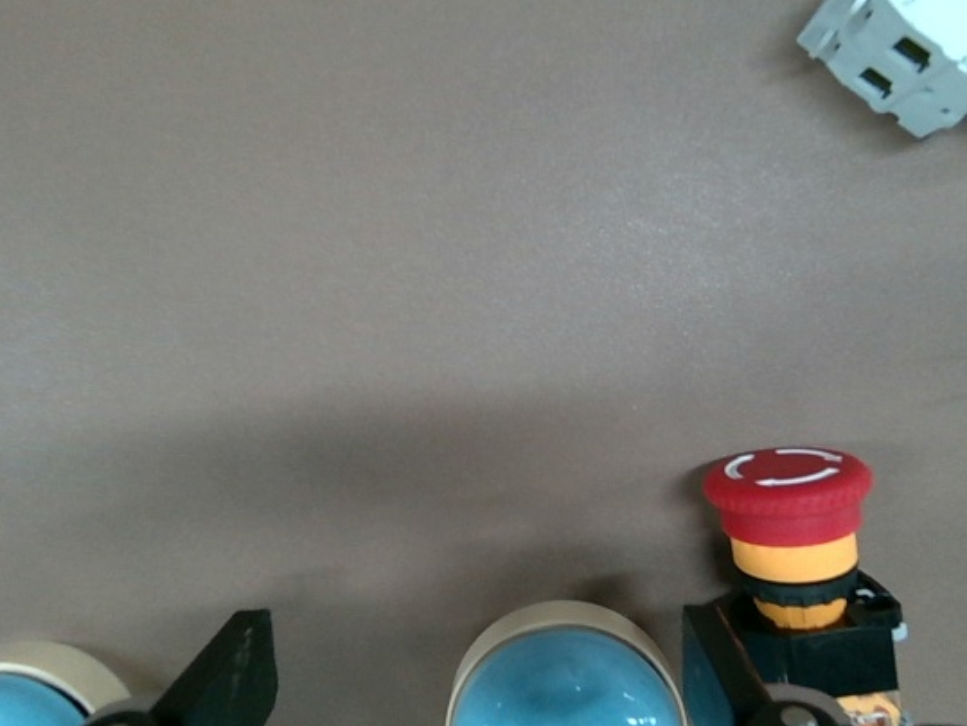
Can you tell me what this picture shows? A wrist or gripper camera looks down at a grey-brown surface with a red mushroom-shaped push button at lower right, a pale grey plastic part in the top right corner, and dark gripper fingers and round blue pads with cream rims along the bottom edge.
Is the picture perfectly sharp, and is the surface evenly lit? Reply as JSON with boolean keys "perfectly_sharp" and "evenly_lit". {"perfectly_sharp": false, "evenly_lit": false}
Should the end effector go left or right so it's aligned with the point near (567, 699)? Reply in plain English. Right for the point near (567, 699).
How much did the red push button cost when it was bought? The photo can't tell me what the button cost.
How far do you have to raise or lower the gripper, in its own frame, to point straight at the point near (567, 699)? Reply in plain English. Go 0.6 inches down.
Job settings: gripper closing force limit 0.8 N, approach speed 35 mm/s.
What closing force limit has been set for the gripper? 0.8 N
